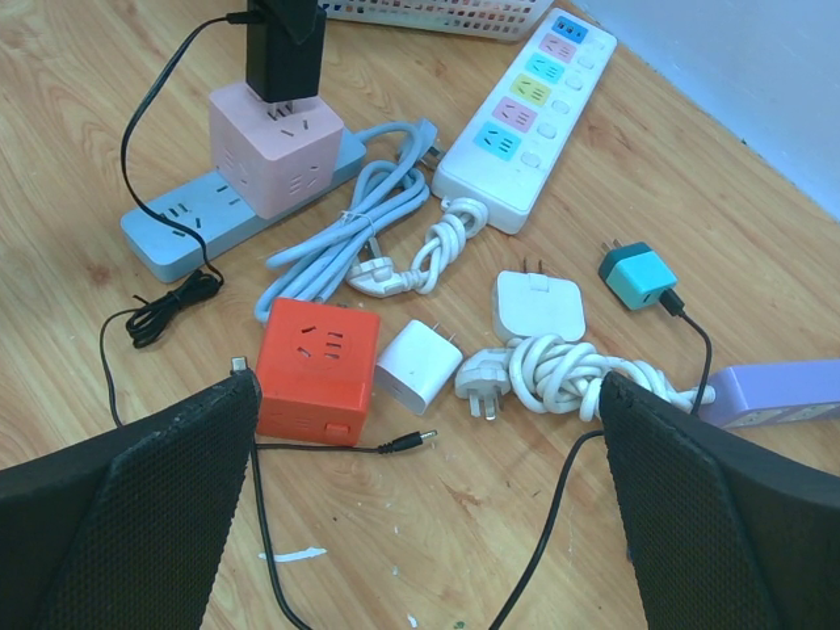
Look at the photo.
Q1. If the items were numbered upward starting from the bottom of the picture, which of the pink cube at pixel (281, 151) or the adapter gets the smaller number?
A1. the pink cube

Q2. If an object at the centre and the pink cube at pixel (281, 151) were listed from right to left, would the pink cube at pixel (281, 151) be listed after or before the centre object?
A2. after

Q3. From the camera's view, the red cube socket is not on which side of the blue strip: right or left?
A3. left

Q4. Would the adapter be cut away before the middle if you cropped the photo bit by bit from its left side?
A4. yes

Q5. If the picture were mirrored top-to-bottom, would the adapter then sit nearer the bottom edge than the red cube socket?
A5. yes

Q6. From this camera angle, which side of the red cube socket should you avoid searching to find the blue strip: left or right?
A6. right

